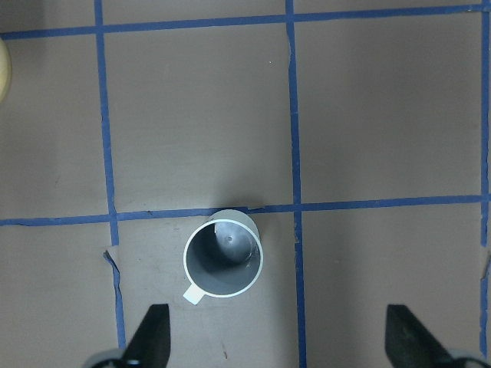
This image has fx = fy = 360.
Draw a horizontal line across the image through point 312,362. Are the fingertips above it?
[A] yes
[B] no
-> A
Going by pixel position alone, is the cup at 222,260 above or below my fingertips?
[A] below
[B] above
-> B
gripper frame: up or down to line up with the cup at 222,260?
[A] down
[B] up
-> A
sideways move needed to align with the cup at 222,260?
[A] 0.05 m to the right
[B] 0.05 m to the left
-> B
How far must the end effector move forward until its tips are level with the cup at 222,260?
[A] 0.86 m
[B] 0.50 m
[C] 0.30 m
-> C
